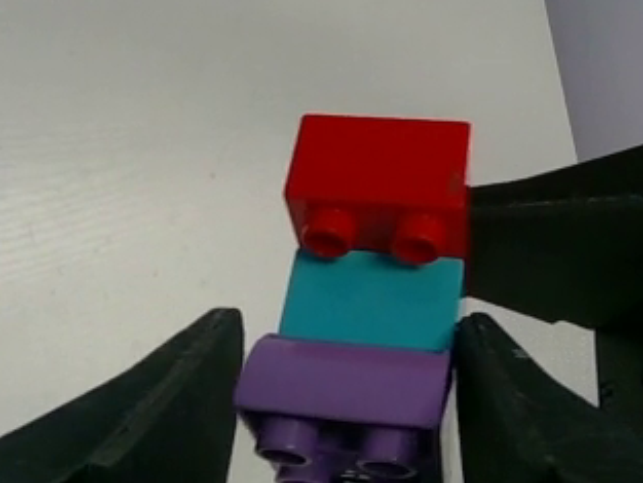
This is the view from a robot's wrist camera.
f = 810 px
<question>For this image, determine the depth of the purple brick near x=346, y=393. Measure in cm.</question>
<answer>12.2 cm, roughly.</answer>
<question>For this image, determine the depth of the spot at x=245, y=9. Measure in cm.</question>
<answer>44.7 cm, roughly.</answer>
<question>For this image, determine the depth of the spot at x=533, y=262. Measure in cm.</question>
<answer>18.0 cm, roughly.</answer>
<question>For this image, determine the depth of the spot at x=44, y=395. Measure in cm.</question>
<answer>34.6 cm, roughly.</answer>
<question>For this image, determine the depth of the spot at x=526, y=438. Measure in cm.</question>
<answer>8.5 cm, roughly.</answer>
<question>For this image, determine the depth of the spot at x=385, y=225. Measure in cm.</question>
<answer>13.8 cm, roughly.</answer>
